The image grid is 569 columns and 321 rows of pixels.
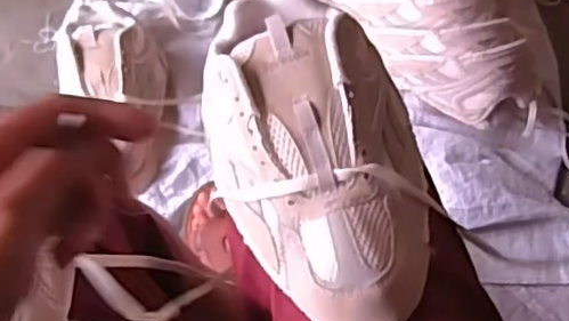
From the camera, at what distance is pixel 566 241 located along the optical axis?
90.5 centimetres

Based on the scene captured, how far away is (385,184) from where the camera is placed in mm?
440

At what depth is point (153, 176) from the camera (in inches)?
38.54

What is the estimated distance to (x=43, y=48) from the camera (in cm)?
105.3

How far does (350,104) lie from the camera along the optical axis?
17.21 inches

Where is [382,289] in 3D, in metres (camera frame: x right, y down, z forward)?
(0.059, 0.078, 0.411)

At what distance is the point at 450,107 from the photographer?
92.4 cm

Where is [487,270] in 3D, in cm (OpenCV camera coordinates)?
(27.4, 14.8, 91.5)

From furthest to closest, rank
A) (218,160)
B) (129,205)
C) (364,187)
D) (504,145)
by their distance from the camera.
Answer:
(504,145) > (129,205) > (218,160) > (364,187)

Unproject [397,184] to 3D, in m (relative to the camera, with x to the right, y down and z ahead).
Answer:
(0.075, 0.016, 0.449)

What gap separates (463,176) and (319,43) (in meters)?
0.54

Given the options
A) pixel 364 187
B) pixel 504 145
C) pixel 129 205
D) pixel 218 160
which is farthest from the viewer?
pixel 504 145

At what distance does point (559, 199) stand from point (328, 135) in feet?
2.11

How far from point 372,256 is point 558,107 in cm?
68.0

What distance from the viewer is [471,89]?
0.90 meters

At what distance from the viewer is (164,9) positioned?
100.9 cm

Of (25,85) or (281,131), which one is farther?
(25,85)

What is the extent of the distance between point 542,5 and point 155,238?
72.7cm

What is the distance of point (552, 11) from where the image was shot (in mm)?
1032

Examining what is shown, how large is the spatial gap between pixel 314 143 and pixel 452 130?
57.2cm

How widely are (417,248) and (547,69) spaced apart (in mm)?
675

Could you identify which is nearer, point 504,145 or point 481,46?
point 481,46
